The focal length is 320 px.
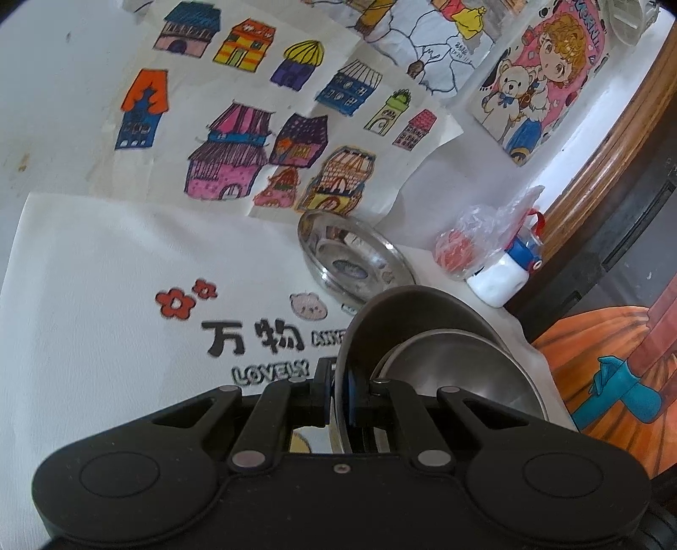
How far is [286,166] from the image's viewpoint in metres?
0.32

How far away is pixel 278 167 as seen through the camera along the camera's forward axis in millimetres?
318

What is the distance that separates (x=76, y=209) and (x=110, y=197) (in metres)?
0.04

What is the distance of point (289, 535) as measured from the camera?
3.9 cm

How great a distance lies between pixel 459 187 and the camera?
485mm

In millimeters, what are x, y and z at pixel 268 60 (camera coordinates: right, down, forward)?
(-64, -204, 220)

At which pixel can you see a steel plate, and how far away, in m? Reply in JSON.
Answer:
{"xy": [351, 258], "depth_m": 0.387}

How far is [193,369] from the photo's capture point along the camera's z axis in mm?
195

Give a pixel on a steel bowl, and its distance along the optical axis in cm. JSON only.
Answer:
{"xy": [411, 309], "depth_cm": 19.8}

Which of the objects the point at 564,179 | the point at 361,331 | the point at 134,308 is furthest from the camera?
the point at 564,179

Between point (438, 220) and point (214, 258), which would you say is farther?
point (438, 220)

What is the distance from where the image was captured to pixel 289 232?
0.37 m

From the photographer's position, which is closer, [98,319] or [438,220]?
[98,319]

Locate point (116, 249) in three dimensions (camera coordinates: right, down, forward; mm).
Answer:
(-189, -35, 215)

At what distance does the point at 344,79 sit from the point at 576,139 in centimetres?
56.8

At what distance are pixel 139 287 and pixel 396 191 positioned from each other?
0.35 metres

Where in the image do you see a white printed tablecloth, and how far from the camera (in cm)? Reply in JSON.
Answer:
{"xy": [106, 296], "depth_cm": 18.6}

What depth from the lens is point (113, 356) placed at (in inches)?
6.48

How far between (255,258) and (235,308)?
7.4cm

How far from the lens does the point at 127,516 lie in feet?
0.11
